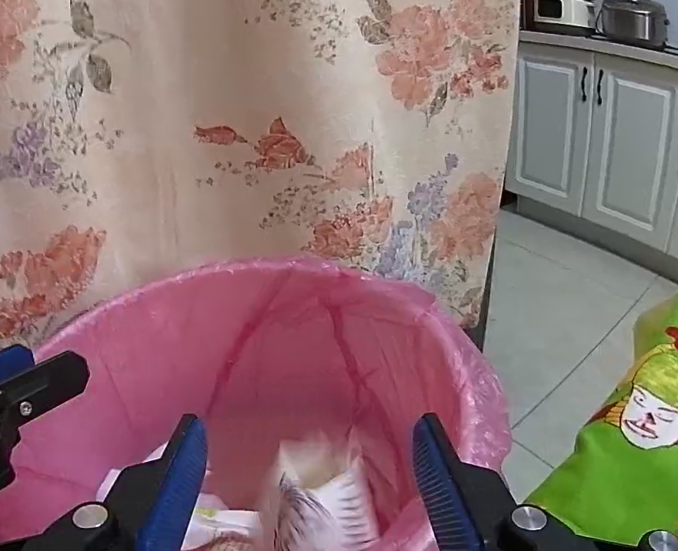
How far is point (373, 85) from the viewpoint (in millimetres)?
409

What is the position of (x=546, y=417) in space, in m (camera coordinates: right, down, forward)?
(0.503, 0.330, 1.026)

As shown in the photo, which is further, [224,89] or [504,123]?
[504,123]

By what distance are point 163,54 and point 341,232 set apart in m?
0.211

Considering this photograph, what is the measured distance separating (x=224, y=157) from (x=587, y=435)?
33.5cm

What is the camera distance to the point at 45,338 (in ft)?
0.965

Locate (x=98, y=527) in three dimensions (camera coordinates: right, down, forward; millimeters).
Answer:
(-41, 43, 66)

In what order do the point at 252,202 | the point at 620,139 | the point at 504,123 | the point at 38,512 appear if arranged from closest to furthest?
the point at 38,512 → the point at 252,202 → the point at 504,123 → the point at 620,139

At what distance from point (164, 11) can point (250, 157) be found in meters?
0.140

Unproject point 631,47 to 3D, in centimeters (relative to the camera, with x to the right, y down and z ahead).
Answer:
(98.4, -77.6, 123.4)

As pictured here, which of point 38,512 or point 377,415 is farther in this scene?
point 377,415

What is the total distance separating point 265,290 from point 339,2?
0.790ft

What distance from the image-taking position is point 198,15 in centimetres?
31.0

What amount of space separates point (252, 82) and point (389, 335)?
22.1 cm

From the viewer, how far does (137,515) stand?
73 millimetres

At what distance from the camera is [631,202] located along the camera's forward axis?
1.472 meters

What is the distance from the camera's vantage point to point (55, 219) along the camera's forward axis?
0.277 meters

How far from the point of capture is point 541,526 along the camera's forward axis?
0.070 meters

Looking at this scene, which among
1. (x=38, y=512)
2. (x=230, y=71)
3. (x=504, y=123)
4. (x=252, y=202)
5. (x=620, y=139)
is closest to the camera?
(x=38, y=512)

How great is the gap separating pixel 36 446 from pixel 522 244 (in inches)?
70.69

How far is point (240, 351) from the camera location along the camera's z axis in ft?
1.048

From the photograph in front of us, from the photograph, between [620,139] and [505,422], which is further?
[620,139]

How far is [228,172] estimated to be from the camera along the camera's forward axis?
15.04 inches
